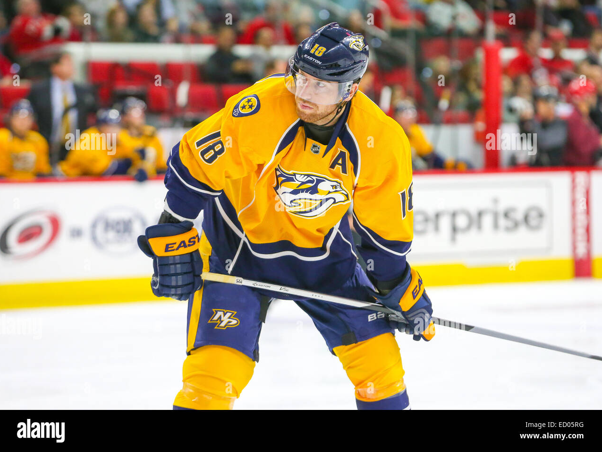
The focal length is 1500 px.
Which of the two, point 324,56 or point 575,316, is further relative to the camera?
point 575,316

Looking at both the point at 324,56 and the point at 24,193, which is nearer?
the point at 324,56

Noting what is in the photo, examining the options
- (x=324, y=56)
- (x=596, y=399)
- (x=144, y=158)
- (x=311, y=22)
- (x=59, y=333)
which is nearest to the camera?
(x=324, y=56)

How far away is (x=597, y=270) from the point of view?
13454mm

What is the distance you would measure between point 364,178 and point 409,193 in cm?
23

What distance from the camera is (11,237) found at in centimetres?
1094

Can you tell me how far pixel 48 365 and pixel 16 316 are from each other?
2537 mm

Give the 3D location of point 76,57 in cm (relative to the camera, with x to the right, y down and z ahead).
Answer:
(-200, -150, 1334)

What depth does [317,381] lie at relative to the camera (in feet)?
24.2

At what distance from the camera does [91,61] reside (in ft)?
44.1

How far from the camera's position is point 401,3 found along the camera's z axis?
15907mm

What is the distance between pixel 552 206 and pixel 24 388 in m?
7.07

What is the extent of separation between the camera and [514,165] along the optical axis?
45.5 feet

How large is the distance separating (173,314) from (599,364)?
367 cm

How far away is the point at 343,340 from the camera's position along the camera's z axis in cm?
484

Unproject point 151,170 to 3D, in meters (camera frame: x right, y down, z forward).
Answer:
(-1.20, -0.44, 12.02)

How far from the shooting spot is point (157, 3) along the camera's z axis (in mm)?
14210

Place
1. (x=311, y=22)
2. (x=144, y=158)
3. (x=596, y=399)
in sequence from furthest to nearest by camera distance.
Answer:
1. (x=311, y=22)
2. (x=144, y=158)
3. (x=596, y=399)

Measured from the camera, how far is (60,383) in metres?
7.38

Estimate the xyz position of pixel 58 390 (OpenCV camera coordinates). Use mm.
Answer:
(-1155, 784, 7136)

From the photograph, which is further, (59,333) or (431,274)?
(431,274)

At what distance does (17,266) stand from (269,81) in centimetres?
661

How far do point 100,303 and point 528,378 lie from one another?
4746mm
